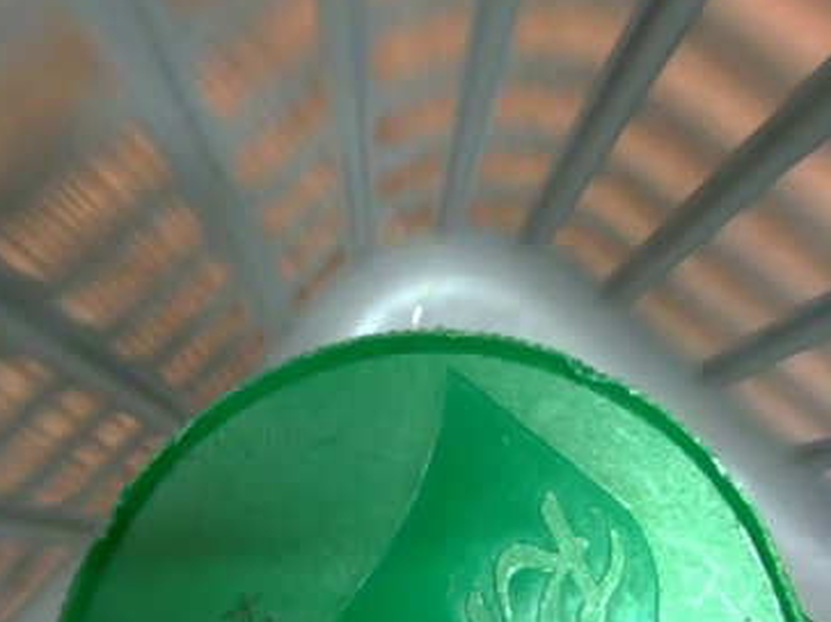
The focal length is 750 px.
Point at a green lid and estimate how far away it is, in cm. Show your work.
Pixel: (433, 568)
Edges: (90, 553), (774, 553)
Span in pixels = 774 - 90 = 684 px
Actual span: about 6.4 cm
Distance from the camera = focal length * actual span / span in pixels = 750 * 6.4 / 684 = 7.0 cm
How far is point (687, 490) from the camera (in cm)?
7.2
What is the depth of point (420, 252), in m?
0.21
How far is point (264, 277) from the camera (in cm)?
16.7
